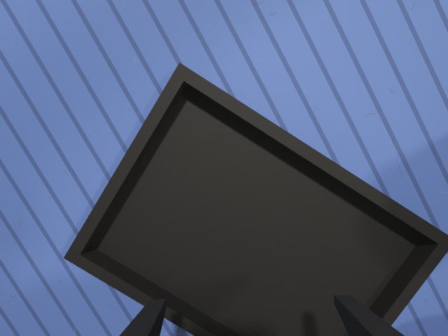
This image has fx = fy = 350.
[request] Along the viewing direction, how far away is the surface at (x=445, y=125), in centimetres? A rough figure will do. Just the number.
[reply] 21
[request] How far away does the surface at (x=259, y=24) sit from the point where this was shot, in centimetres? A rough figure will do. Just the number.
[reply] 21
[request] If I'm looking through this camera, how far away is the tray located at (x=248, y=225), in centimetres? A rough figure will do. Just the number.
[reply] 22
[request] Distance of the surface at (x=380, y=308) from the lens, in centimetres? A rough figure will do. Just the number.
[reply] 22
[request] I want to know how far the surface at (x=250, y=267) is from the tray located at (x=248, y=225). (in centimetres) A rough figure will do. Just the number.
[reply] 3
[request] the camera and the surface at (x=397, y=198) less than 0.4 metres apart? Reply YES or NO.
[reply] YES
